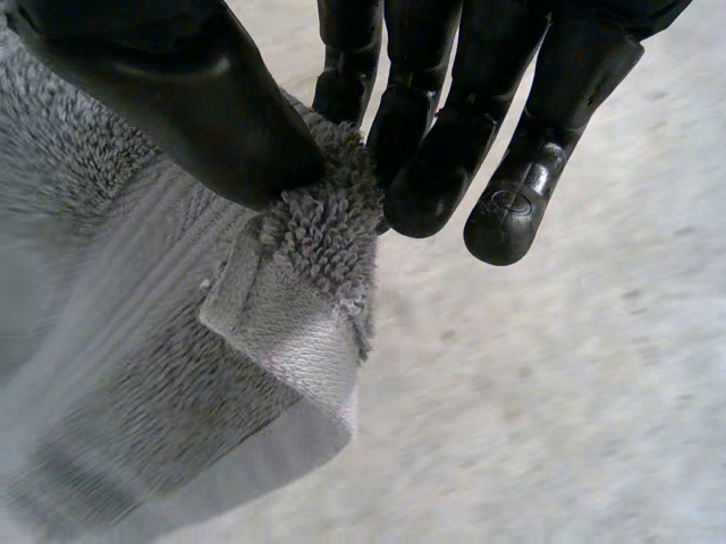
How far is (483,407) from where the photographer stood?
536 millimetres

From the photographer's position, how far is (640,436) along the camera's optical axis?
1.811ft

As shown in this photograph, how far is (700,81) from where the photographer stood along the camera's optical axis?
67.7 centimetres

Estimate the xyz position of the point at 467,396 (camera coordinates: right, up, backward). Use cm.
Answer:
(13.1, -15.4, -53.6)

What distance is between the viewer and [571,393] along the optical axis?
1.814ft

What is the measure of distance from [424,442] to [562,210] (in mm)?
354

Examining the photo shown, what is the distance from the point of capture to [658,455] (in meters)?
0.550

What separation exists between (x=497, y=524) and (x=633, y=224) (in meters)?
0.429

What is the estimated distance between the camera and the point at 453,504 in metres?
0.510

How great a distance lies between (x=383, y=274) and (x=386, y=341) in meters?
0.081

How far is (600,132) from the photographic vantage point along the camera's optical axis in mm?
637

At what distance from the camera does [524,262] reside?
1.905 ft

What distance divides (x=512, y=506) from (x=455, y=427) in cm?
11.1

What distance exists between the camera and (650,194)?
62.5 centimetres

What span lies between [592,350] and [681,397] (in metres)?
0.130

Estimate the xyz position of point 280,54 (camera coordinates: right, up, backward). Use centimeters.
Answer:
(-10.5, 28.8, -59.9)

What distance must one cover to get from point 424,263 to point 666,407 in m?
0.360

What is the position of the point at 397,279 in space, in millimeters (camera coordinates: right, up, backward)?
(47, -14, -552)
